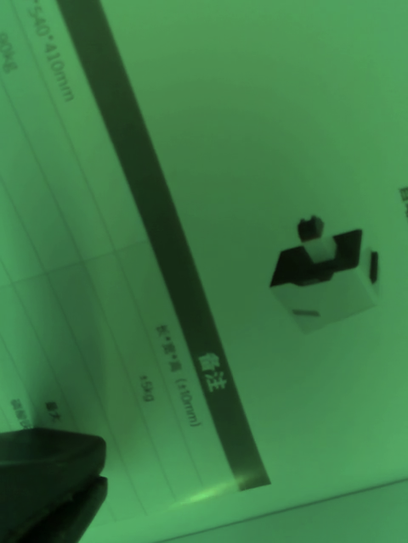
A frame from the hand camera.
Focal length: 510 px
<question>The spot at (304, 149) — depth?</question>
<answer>104 mm</answer>
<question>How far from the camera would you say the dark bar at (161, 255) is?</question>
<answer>111 mm</answer>
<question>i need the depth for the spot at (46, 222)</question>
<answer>110 mm</answer>
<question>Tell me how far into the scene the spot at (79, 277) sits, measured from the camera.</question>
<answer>113 mm</answer>
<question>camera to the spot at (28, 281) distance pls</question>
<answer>114 mm</answer>
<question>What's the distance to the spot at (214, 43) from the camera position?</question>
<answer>99 mm</answer>
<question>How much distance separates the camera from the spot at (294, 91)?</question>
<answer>101 mm</answer>
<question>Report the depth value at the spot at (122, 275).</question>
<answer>113 mm</answer>
